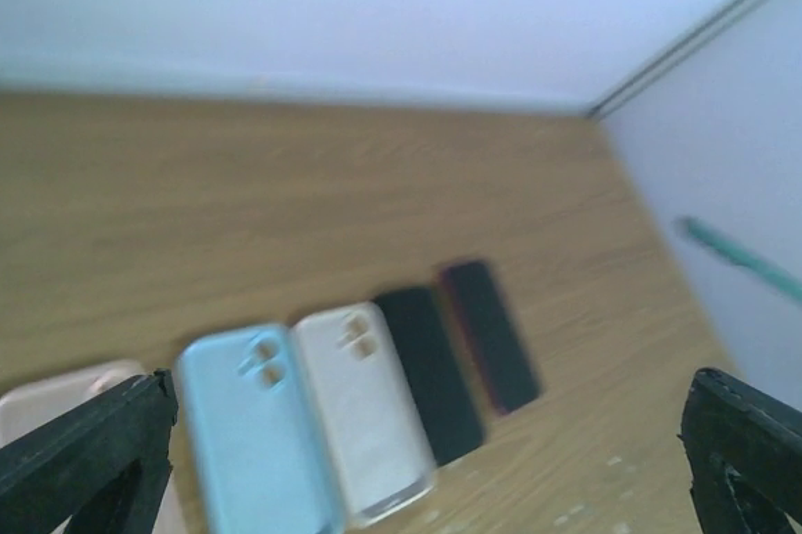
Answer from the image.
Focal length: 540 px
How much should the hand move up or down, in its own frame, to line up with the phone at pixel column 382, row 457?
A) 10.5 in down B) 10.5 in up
A) 10.5 in down

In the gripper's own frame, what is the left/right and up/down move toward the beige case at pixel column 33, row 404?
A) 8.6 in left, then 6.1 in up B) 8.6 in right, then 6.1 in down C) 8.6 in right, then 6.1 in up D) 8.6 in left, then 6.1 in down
D) 8.6 in left, then 6.1 in down

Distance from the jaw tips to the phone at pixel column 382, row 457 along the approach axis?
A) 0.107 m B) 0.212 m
B) 0.212 m

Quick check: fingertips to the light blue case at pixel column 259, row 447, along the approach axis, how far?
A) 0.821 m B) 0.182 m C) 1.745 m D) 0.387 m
B) 0.182 m

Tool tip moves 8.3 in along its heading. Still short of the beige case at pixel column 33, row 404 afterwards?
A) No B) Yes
A) No

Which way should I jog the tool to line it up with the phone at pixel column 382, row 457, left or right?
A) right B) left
B) left

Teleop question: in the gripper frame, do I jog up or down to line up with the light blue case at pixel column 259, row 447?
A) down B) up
A) down

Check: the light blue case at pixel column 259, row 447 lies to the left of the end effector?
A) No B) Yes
B) Yes

